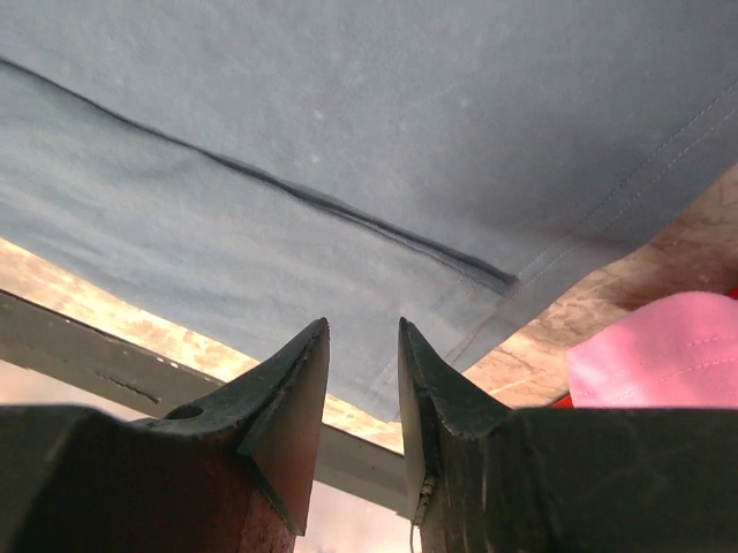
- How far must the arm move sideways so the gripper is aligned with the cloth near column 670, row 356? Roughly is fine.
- right: 4 inches
